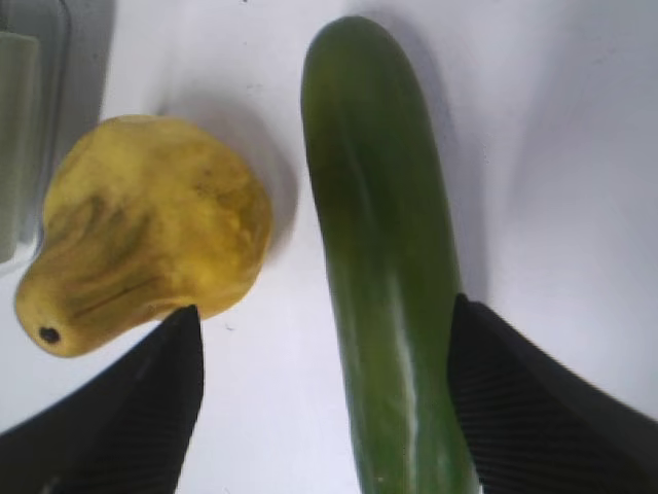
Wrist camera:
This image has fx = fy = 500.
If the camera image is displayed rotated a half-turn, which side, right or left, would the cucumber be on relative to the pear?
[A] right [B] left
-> [B]
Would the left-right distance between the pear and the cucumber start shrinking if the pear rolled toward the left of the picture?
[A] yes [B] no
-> [B]
